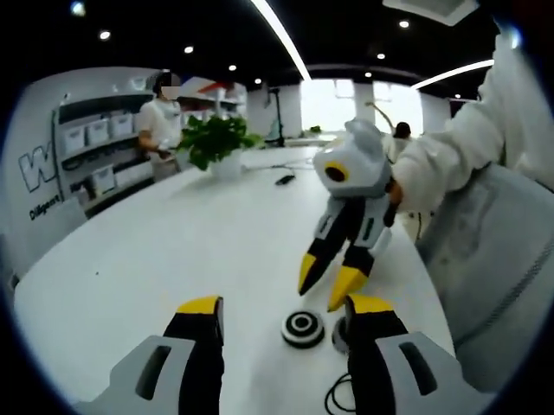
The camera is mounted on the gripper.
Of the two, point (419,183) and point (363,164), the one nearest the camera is point (363,164).
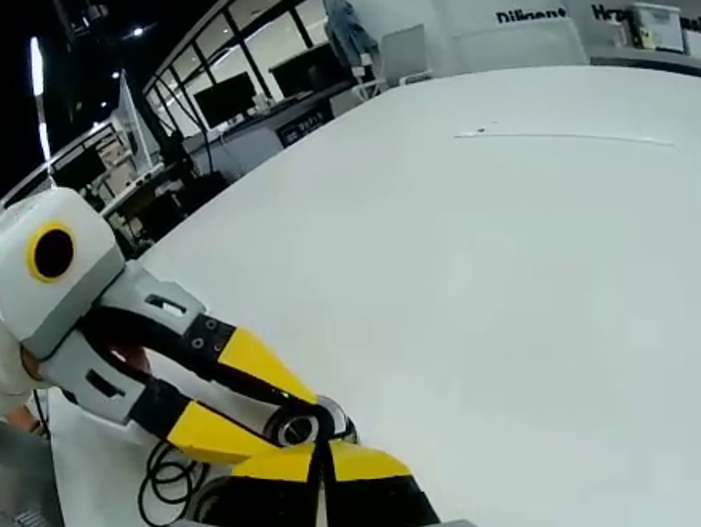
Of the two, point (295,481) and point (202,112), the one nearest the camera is point (295,481).
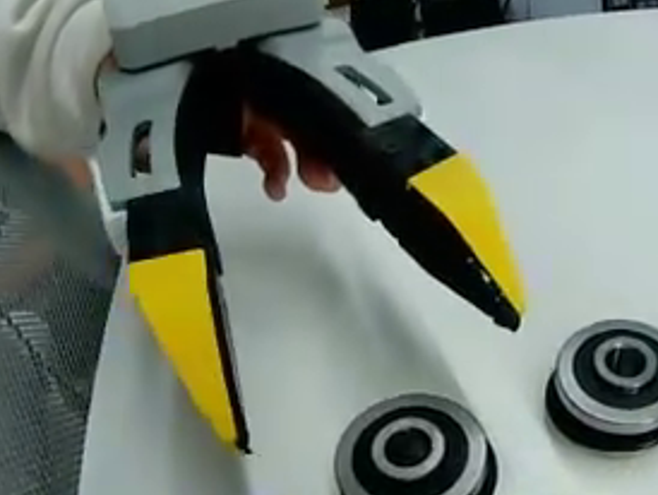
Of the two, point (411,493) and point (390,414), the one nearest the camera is point (411,493).
